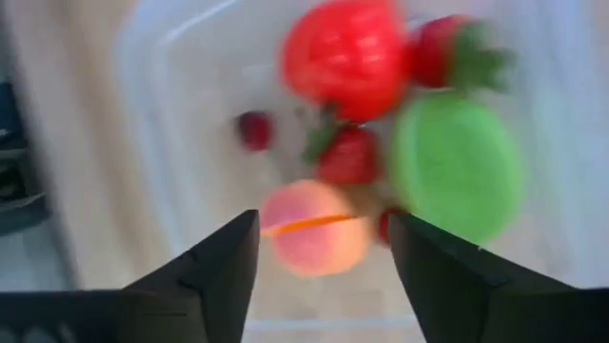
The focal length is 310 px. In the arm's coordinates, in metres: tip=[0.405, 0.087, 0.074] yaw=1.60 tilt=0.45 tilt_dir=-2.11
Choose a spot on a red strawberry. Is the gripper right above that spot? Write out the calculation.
Red strawberry: at (347, 166)
Where the gripper would land: (363, 194)
Offset right in the image ≈ -0.008 m
Offset up in the image ≈ 0.015 m
Image right, in the arm's axes = (cos(yaw), sin(yaw)) = (cos(1.60), sin(1.60)) = (-0.029, 1.000)
Image up, in the arm's axes = (-sin(yaw), cos(yaw)) = (-1.000, -0.029)
Move = offset right · image right + offset up · image up = -0.008 · (-0.029, 1.000) + 0.015 · (-1.000, -0.029) = (-0.015, -0.008) m
Target = tip + move = (0.405, 0.087) + (-0.015, -0.008) = (0.390, 0.079) m
Length of the move = √((-0.015)² + (-0.008)²) = 0.017 m
Lined up (within 0.02 m)? 0.017 < 0.02, so yes
